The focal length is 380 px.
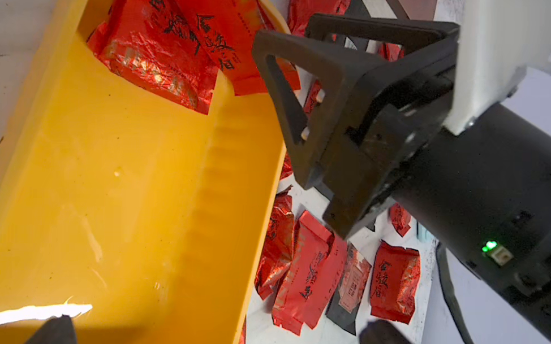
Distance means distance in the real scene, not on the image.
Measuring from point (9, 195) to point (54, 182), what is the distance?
0.076m

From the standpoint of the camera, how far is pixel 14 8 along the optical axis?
0.173 m

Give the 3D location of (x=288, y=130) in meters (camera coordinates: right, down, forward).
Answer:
(0.005, -0.020, 0.195)

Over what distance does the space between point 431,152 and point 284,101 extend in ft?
0.238

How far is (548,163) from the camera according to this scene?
15.5 centimetres

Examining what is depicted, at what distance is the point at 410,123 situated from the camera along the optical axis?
14.1cm

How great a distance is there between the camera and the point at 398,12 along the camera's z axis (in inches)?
21.40

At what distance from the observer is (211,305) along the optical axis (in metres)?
0.263

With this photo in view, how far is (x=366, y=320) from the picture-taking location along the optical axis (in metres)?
0.587

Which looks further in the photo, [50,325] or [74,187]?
[74,187]

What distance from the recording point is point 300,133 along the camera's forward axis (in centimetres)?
19.5

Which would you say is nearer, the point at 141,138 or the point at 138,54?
the point at 138,54

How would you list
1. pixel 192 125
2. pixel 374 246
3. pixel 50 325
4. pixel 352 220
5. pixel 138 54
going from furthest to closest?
pixel 374 246, pixel 192 125, pixel 138 54, pixel 352 220, pixel 50 325

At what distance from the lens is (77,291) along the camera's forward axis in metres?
0.225

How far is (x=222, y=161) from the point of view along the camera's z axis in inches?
11.24

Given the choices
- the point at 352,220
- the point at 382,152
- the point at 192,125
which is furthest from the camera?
the point at 192,125

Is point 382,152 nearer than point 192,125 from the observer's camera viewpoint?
Yes

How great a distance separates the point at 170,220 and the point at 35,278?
0.093 m

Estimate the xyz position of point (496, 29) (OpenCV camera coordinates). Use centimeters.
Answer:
(7.1, -4.5, 13.3)

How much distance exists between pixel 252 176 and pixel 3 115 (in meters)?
0.157

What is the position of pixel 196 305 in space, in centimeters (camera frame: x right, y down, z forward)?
(-5.6, 8.4, 26.8)

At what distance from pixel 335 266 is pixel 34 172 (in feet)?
1.136

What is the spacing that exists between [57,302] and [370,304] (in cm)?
46.4
